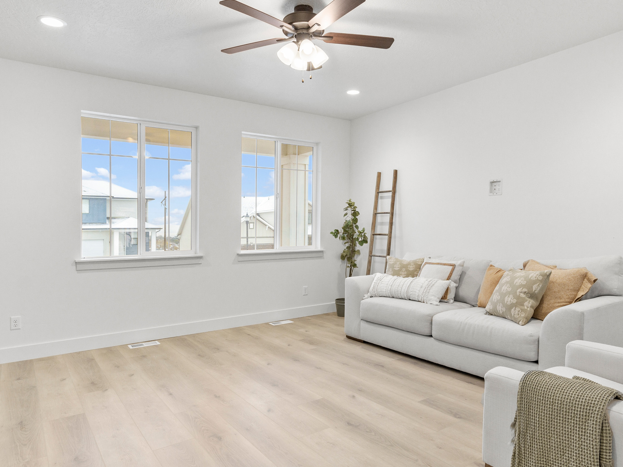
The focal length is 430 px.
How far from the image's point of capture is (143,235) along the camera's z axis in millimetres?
4585

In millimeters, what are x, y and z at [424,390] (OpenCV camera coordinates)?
(806, 1106, 3076)

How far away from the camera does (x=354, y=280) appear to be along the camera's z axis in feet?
14.5

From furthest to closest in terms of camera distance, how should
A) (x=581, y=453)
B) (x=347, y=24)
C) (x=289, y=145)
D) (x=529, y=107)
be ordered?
(x=289, y=145), (x=529, y=107), (x=347, y=24), (x=581, y=453)

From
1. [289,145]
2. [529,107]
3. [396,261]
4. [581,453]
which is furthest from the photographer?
[289,145]

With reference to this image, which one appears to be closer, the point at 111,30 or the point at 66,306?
the point at 111,30

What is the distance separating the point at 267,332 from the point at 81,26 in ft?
10.6

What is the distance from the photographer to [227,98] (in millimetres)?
4882

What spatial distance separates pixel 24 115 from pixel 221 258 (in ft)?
7.40

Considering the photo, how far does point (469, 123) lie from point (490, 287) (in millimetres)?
1688

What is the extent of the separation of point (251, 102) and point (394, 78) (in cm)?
174

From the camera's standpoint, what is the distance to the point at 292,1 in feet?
8.77

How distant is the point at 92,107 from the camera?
416 cm

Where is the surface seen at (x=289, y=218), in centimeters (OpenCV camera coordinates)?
(-26, -20, 558)

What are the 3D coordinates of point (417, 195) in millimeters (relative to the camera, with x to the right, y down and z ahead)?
(1226, -440, 4913)

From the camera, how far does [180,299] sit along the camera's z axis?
4.68 meters

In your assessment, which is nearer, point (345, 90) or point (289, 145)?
point (345, 90)

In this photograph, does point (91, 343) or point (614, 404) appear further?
point (91, 343)

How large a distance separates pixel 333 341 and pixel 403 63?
107 inches

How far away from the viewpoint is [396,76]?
4.08m

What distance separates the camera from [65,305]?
13.4ft

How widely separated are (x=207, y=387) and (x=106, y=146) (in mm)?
2642

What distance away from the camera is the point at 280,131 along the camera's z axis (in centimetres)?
531
